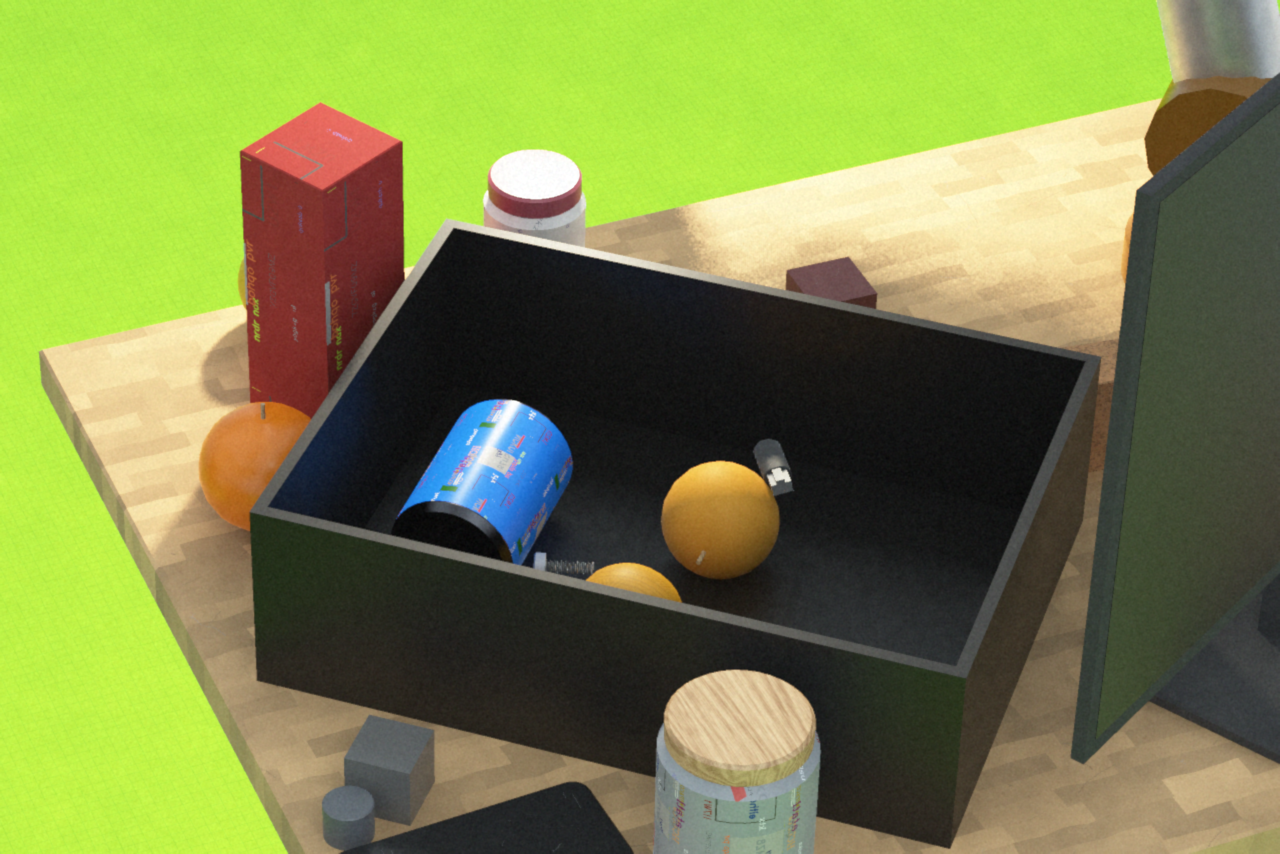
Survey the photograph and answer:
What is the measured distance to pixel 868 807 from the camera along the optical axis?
2185 millimetres

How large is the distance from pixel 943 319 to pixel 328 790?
1.884 ft

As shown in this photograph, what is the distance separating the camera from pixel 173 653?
3.57m

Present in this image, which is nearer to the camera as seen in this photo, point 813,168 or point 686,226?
point 686,226

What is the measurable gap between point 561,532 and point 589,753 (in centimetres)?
19.7

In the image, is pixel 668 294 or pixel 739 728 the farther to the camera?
pixel 668 294

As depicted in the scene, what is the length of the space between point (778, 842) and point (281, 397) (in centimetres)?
50.4

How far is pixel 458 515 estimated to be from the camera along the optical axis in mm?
2285

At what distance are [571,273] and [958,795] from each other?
43.3cm

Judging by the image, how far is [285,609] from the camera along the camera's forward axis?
7.352 feet

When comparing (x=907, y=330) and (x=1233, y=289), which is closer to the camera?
(x=1233, y=289)

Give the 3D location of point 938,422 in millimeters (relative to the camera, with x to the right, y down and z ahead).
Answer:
(175, -3, 2395)

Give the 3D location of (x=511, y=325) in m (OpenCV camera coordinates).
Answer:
(-0.077, -0.061, 2.457)

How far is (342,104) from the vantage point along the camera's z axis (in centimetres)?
427.7

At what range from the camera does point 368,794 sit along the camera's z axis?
7.131 feet

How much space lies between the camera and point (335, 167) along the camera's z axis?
2346mm

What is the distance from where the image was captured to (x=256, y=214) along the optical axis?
2.38 meters
